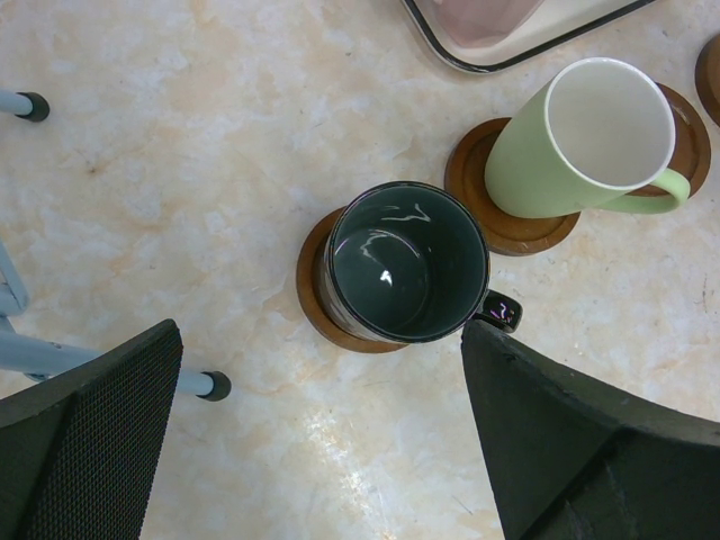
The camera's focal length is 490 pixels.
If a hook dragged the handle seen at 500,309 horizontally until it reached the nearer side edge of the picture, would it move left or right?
right
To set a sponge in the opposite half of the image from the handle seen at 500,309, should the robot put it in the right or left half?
left
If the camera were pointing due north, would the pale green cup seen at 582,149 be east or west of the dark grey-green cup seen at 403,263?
east
